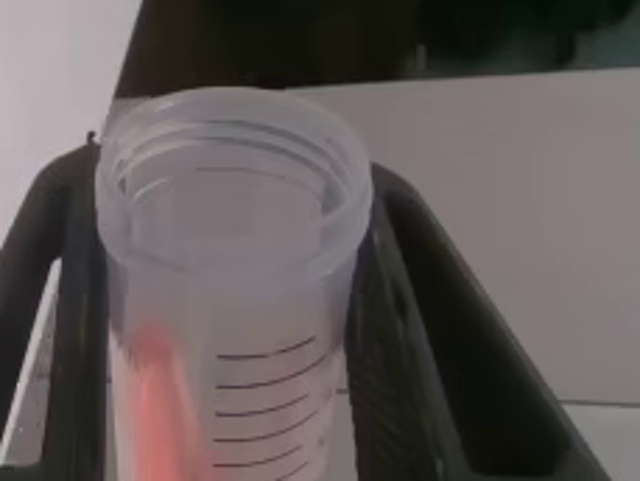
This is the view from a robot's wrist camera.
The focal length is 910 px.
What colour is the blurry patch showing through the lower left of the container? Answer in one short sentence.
It is a pinkish-red colour.
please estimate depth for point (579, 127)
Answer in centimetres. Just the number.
113.6
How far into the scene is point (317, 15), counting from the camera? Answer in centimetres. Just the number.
295.9
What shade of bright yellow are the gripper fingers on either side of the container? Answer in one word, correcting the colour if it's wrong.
Black
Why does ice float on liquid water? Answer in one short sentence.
Ice floats because it is less dense than liquid water.
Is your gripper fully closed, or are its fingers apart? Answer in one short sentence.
My gripper's fingers are apart, with the container between them.
